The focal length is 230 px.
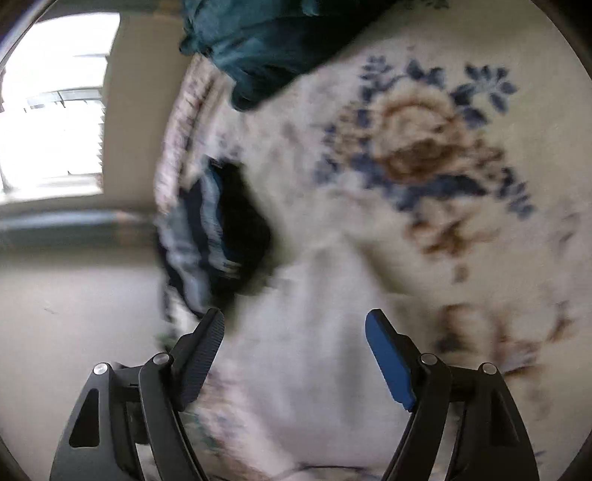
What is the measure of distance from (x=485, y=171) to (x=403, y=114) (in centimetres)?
10.0

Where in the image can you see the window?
(53, 110)

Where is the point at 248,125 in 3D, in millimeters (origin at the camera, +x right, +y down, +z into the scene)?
(-90, -220, 402)

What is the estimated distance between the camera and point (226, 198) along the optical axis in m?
0.362

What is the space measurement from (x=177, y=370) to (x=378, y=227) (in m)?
0.214

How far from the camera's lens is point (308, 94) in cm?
28.8

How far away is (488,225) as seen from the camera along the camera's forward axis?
14.1 centimetres

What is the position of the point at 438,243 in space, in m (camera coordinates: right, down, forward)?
(0.126, 0.002, 0.178)

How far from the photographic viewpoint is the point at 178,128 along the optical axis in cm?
70.5

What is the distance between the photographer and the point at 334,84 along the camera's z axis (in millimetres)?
253

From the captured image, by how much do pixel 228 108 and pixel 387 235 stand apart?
0.451 metres

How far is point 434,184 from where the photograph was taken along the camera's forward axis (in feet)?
0.586

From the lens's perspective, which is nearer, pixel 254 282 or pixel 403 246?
pixel 403 246

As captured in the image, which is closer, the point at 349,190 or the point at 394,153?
the point at 394,153

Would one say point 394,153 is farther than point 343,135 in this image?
No

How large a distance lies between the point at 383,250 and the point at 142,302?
6.926 feet

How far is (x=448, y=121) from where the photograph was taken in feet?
0.519

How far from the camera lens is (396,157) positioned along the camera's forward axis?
0.677 feet
